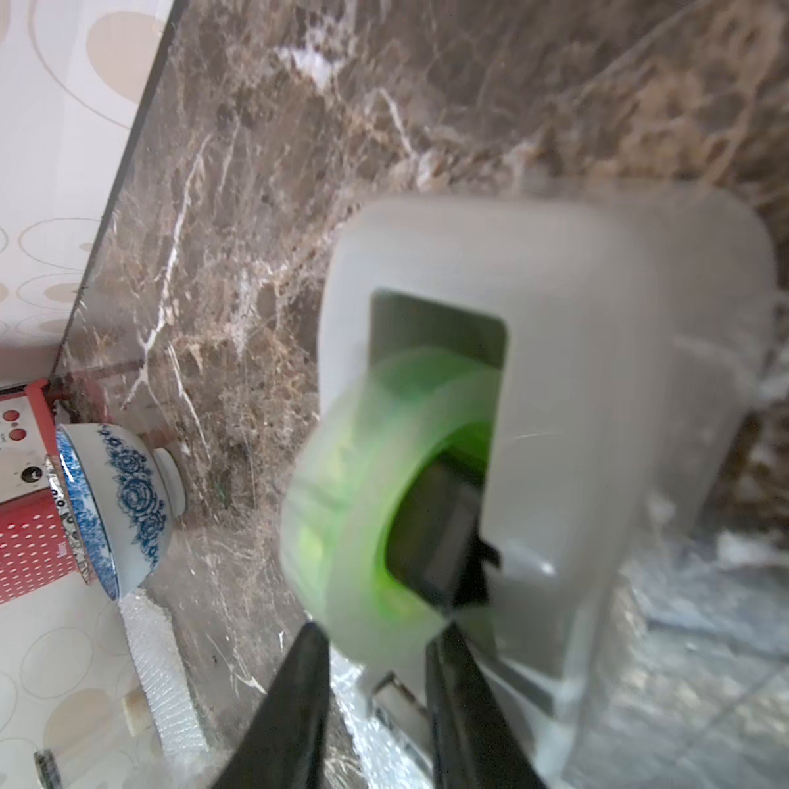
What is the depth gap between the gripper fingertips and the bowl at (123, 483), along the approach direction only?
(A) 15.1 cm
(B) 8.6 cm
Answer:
A
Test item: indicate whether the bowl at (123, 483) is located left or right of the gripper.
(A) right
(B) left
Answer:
B
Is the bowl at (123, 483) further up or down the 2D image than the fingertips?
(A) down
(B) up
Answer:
B
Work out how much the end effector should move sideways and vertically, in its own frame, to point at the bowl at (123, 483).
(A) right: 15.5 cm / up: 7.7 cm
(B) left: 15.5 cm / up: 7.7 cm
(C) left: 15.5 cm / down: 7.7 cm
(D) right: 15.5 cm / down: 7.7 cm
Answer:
C
